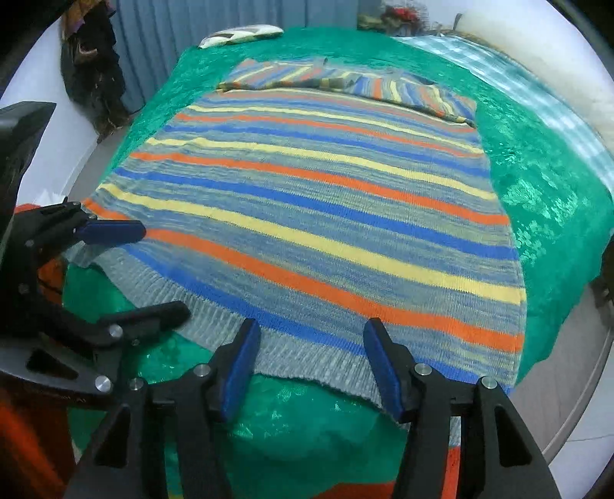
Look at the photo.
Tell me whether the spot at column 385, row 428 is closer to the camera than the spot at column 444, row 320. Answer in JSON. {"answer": true}
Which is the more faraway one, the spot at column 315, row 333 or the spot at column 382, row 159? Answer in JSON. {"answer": "spot at column 382, row 159"}
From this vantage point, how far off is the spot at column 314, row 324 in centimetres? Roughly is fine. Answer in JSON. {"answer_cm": 11}
